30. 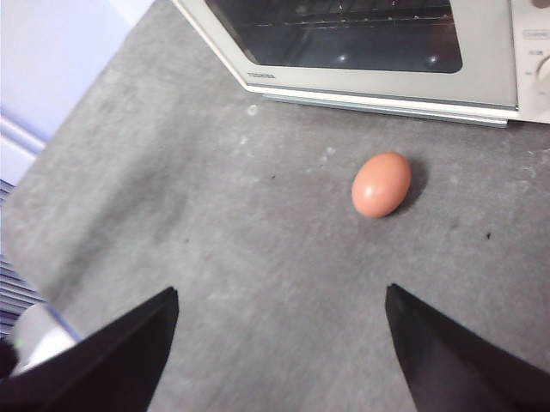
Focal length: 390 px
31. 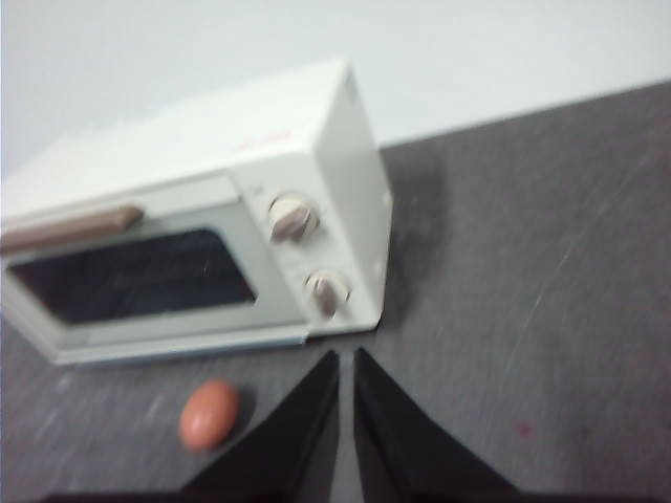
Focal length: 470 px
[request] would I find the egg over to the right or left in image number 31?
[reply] left
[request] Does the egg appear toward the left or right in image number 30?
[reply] right
